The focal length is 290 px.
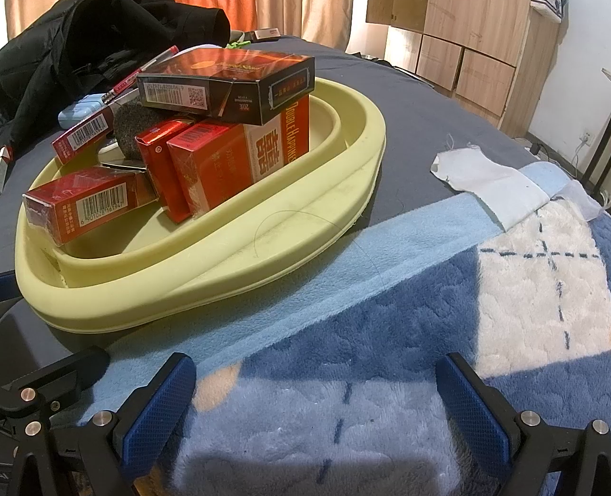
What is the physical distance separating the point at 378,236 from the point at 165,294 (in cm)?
10.6

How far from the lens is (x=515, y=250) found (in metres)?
0.14

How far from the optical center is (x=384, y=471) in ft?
0.27

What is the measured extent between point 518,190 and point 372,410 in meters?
0.18

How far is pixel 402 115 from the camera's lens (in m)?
0.26

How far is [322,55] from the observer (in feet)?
1.36

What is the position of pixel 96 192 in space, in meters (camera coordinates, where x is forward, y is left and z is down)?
(0.126, 0.111, -0.032)

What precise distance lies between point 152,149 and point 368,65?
371 millimetres

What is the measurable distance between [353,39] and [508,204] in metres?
2.30

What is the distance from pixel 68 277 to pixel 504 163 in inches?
12.75

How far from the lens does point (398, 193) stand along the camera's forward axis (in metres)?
0.18

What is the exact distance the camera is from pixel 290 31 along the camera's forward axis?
5.824 ft

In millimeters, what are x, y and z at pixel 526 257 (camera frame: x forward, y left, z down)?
(138, -129, 3)

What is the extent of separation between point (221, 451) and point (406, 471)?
70 mm

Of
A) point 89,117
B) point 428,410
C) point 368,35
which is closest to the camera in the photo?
point 428,410

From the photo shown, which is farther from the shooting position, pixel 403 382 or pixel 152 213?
pixel 152 213

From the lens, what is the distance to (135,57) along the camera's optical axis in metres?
0.36

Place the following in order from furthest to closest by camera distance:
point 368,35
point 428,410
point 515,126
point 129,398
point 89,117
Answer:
point 368,35 → point 515,126 → point 89,117 → point 428,410 → point 129,398

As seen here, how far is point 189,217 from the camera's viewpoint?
0.16 metres

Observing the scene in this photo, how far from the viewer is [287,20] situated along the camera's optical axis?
173.9 cm

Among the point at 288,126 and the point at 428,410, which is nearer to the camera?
the point at 428,410

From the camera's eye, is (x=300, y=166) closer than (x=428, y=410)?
No

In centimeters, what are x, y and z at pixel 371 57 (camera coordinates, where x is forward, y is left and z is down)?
(183.0, -47.3, -143.1)
